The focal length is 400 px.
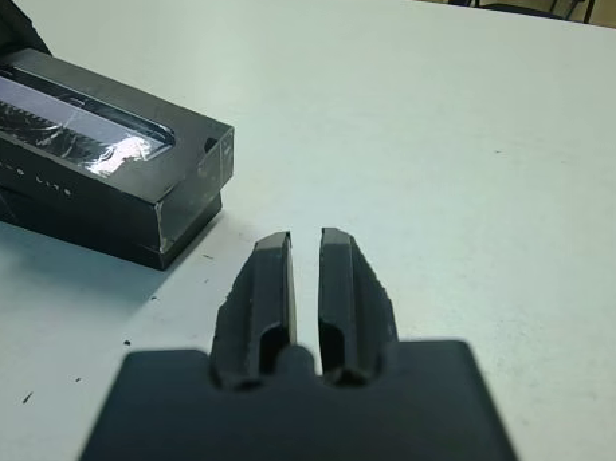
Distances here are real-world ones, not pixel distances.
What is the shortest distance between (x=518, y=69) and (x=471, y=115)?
128 millimetres

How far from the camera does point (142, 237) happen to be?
0.496ft

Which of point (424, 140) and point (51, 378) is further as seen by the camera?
point (424, 140)

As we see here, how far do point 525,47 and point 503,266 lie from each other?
355 millimetres

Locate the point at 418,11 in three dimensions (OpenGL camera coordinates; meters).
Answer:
(0.139, 0.278, -0.524)

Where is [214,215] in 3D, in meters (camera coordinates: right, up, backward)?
(-0.044, 0.007, -0.188)

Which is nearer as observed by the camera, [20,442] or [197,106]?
[20,442]

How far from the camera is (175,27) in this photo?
1.417 feet

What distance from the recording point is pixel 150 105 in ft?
0.55

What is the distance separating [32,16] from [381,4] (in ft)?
1.37

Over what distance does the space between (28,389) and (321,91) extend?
10.55 inches

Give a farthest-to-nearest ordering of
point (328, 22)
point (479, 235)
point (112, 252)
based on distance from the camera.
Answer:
point (328, 22), point (479, 235), point (112, 252)

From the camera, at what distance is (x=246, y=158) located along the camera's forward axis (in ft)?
0.77

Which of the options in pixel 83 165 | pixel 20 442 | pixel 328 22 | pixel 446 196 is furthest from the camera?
pixel 328 22

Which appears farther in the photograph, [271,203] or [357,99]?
[357,99]

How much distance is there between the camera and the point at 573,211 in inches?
8.04

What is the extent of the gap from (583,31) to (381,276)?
51.0cm

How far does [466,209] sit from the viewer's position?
202mm

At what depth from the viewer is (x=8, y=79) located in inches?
6.45

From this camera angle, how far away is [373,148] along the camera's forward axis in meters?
0.25

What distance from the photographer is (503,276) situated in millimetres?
166

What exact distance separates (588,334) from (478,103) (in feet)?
0.70

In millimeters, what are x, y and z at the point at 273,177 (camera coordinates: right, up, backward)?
(-19, 29, -219)
